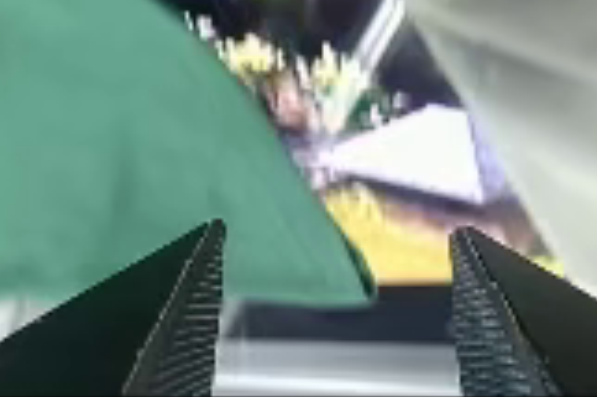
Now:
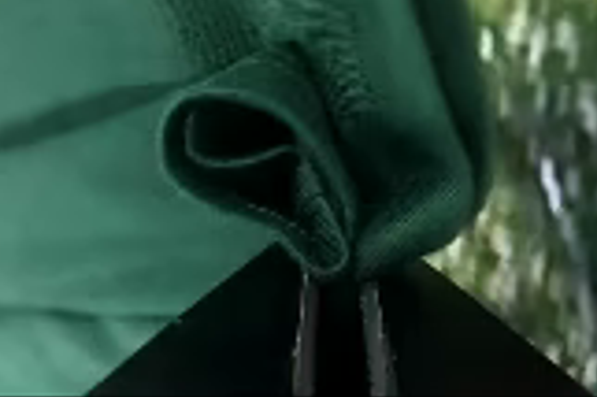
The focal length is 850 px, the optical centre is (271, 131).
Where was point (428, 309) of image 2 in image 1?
on the gripper
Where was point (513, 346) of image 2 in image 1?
on the gripper
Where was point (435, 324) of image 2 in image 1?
on the gripper
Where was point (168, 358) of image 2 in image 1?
on the gripper
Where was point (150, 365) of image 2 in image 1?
on the gripper
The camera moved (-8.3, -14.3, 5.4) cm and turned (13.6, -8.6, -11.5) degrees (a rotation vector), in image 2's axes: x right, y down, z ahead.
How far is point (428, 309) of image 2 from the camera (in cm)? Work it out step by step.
In image 1: it moves with the camera, so can't triangulate
Estimated depth ~ 12.8 cm
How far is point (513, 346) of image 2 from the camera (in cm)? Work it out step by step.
In image 1: it moves with the camera, so can't triangulate
Estimated depth ~ 11.6 cm
